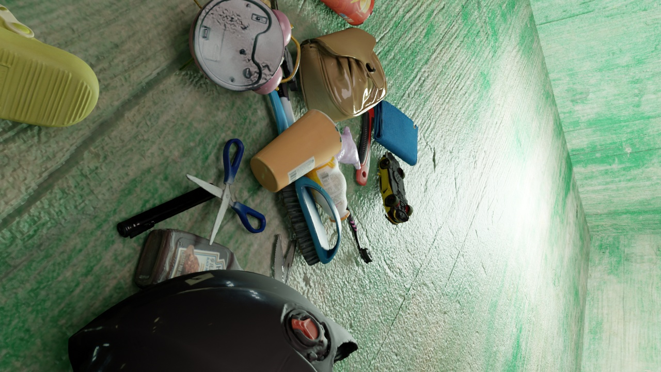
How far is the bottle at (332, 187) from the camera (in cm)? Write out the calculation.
Edge pixels: (319, 166), (344, 219)
Physical size across the line of sight: about 9.4 cm
Size in pixels = sqrt((344 - 319)^2 + (219 - 166)^2) = 59 px
Focal length: about 470 px
Depth = focal length * physical size / size in pixels = 470 * 9.4 / 59 = 74.9 cm
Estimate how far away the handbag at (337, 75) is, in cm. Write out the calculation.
Edge pixels: (330, 33), (353, 117)
Physical size across the line of sight: about 15.0 cm
Size in pixels = sqrt((353 - 330)^2 + (117 - 33)^2) = 87 px
Depth = focal length * physical size / size in pixels = 470 * 15.0 / 87 = 81.0 cm
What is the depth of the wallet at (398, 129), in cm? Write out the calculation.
Edge pixels: (381, 101), (414, 165)
Physical size across the line of sight: about 14.9 cm
Size in pixels = sqrt((414 - 381)^2 + (165 - 101)^2) = 72 px
Depth = focal length * physical size / size in pixels = 470 * 14.9 / 72 = 97.3 cm
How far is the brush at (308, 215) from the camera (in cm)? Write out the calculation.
Edge pixels: (298, 178), (330, 262)
Physical size across the line of sight: about 13.4 cm
Size in pixels = sqrt((330 - 298)^2 + (262 - 178)^2) = 90 px
Depth = focal length * physical size / size in pixels = 470 * 13.4 / 90 = 70.0 cm
